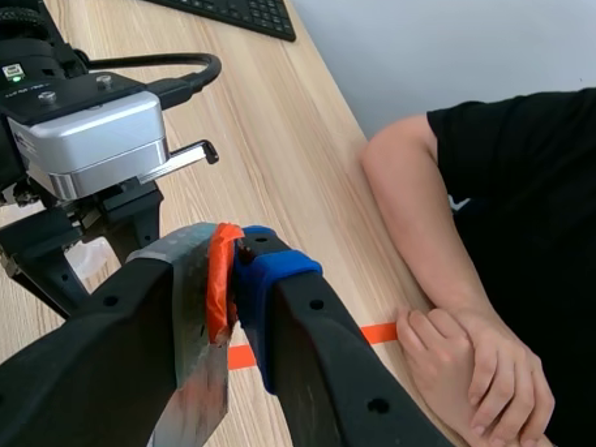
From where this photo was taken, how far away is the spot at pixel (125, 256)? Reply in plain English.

Relative to the camera, the spot at pixel (125, 256) sits at a depth of 248 mm.

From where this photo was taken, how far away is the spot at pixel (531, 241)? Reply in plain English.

Relative to the camera, the spot at pixel (531, 241) sits at a depth of 611 mm.

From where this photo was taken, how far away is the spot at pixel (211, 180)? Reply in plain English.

Relative to the camera, the spot at pixel (211, 180) sits at a depth of 546 mm.

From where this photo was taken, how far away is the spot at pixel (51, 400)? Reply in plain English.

Relative to the camera, the spot at pixel (51, 400) sits at a depth of 63 mm.

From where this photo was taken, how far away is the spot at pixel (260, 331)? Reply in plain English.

Relative to the camera, the spot at pixel (260, 331) sits at a depth of 105 mm.

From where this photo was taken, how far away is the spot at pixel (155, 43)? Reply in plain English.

Relative to the camera, the spot at pixel (155, 43) sits at a depth of 637 mm.

